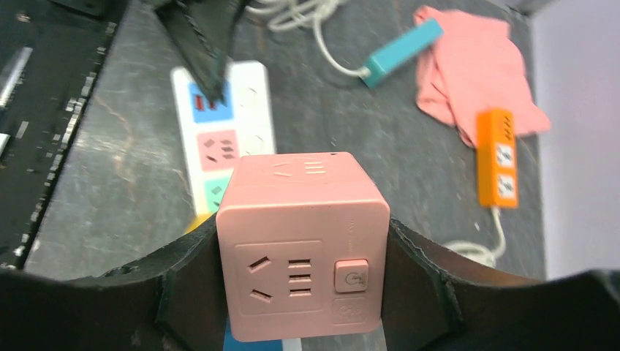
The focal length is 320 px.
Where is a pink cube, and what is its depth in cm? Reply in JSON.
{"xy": [300, 248], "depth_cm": 10.9}
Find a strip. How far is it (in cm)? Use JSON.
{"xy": [219, 139], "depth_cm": 27.1}
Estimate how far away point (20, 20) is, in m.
0.333
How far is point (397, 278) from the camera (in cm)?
10.6
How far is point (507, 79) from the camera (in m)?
0.568
